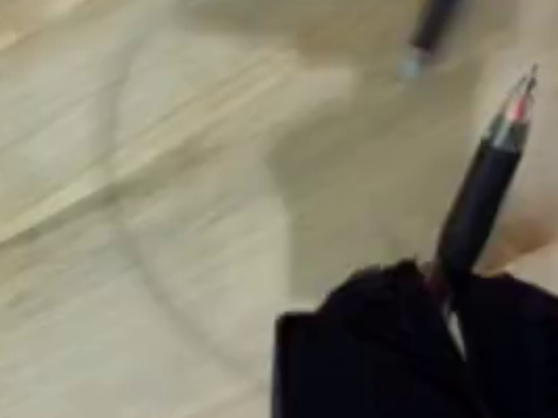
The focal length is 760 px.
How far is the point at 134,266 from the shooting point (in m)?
0.42

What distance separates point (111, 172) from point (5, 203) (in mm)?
64

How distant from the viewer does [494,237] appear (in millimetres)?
404

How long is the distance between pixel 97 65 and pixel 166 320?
0.14 metres

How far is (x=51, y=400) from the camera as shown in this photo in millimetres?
435

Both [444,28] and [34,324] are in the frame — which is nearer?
[444,28]

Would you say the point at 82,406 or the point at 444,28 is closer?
the point at 444,28

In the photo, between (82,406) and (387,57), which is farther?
(82,406)

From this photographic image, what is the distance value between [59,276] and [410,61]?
225mm

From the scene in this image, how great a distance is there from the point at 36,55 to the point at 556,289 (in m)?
0.30

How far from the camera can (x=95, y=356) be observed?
1.409 ft

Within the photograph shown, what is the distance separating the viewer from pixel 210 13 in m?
0.40

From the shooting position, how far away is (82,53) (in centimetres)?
40.8

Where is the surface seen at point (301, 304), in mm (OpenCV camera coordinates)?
(12, 52, 415)

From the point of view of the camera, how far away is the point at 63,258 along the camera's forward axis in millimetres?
423

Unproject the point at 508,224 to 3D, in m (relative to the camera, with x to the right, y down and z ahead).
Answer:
(0.120, 0.008, 0.403)

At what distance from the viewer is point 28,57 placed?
16.19 inches

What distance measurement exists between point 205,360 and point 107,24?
191 mm

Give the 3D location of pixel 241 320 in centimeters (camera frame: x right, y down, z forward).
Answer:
(-2.1, 6.2, 42.0)

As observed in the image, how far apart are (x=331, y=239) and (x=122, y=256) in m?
0.12

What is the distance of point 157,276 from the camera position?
42.1cm
